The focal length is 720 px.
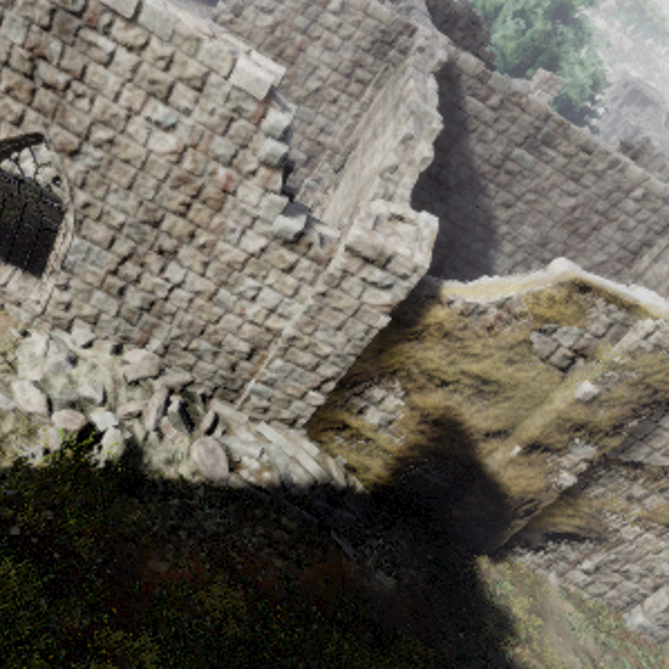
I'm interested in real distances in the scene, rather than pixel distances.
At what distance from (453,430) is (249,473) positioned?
387cm

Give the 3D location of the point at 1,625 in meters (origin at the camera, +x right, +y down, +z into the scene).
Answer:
(-3.98, 3.45, 8.22)

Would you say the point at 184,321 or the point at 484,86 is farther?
the point at 484,86

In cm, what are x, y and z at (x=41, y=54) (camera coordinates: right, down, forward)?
(-448, -426, 1036)

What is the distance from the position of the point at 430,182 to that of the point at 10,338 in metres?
13.1

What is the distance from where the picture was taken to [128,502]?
11.0 m

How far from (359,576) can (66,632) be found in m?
5.48

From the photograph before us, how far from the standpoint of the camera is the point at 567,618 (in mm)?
15176

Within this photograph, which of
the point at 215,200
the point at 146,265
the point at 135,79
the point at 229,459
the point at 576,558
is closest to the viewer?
the point at 135,79

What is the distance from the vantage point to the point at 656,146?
86.4 feet

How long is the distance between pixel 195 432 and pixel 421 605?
5096 mm

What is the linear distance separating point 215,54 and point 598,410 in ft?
28.4

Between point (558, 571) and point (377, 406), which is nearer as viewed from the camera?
point (377, 406)

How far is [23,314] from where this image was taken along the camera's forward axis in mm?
13034

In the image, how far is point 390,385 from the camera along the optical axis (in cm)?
1322

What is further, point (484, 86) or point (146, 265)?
point (484, 86)

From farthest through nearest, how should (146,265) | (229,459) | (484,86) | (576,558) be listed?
(484,86) > (576,558) > (229,459) > (146,265)

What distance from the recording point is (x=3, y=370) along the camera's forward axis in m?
11.9

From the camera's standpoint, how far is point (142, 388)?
41.5 ft

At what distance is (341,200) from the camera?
1666 centimetres

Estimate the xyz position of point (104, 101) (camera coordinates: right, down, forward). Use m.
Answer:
(-3.61, -3.62, 10.72)

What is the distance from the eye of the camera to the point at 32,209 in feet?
53.0

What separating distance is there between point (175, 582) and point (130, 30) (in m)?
8.19
